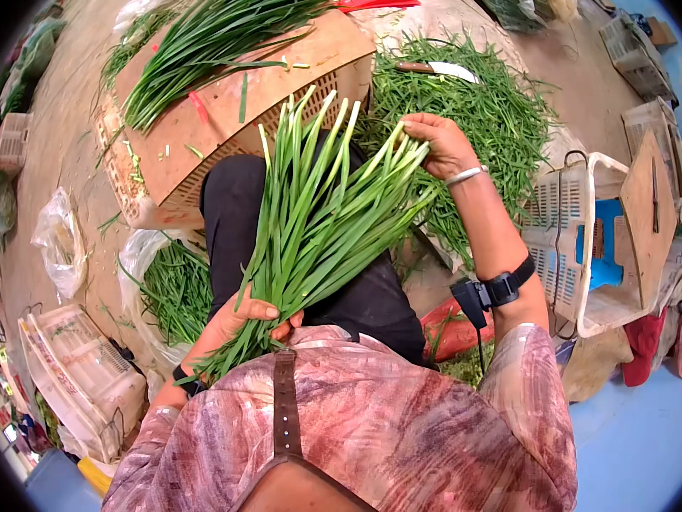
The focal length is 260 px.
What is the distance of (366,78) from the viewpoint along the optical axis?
1.583 ft

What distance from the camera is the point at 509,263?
0.26 metres

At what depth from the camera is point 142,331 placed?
68.5 cm

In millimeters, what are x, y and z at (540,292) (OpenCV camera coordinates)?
(242, 44, 246)

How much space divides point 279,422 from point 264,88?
0.43m

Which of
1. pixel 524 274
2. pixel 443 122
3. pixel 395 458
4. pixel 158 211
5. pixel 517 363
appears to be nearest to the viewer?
pixel 395 458

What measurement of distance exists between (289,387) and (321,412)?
0.123 ft

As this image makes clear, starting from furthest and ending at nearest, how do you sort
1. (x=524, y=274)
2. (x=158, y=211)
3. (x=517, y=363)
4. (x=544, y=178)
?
(x=544, y=178), (x=158, y=211), (x=524, y=274), (x=517, y=363)

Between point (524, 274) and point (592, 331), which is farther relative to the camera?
point (592, 331)

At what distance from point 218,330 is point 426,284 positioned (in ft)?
2.09

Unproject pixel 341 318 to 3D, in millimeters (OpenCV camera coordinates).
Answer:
(1, 86, 356)

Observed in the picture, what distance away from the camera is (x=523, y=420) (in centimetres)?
13.1

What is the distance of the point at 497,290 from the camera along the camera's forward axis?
10.64 inches

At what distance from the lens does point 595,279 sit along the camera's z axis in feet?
2.00

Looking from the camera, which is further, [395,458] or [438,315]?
[438,315]

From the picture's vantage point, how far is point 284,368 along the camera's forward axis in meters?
0.23

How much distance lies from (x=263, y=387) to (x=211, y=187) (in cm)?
26.8

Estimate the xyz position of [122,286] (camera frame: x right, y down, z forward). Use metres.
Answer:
(-0.704, 0.093, 0.616)

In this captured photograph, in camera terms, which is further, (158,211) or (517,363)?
(158,211)

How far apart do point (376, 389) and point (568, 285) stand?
2.143 ft

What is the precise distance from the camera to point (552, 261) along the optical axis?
1.821 feet

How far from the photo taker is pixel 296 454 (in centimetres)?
14.6

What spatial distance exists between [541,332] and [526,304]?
0.04 metres
